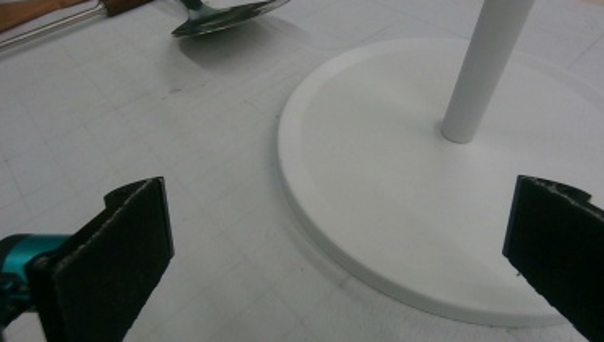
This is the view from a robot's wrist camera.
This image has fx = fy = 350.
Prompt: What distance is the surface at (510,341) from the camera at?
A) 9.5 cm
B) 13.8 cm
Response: B

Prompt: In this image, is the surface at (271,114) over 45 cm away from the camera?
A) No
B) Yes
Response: A

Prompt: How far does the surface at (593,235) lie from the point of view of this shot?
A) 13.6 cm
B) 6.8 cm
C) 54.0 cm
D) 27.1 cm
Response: B

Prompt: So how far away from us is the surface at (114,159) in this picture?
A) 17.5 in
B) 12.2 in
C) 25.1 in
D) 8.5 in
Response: D

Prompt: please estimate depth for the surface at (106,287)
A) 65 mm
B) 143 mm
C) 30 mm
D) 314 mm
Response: A

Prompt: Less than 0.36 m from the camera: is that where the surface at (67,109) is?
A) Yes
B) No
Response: A

